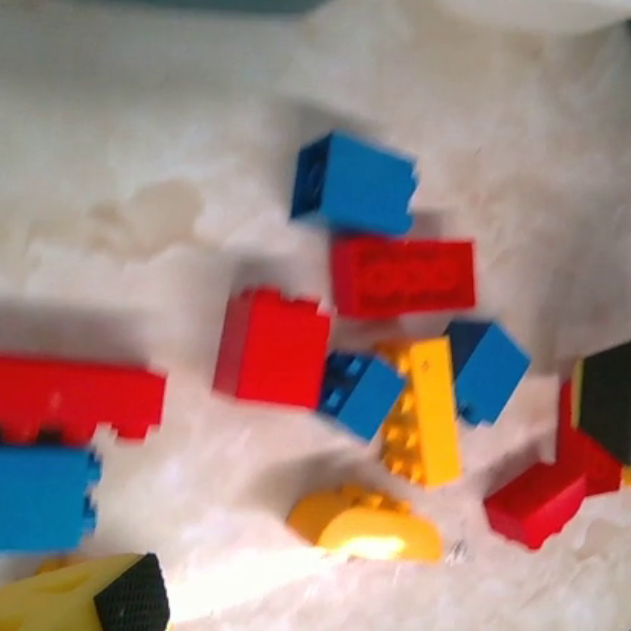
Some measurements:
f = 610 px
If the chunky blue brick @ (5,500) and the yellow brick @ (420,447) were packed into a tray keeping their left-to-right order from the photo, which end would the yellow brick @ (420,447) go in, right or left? Right.
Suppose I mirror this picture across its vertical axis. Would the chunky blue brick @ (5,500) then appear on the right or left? Right.
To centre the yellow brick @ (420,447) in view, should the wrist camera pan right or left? Right.
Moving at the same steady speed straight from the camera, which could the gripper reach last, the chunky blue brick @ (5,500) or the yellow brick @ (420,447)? The yellow brick.
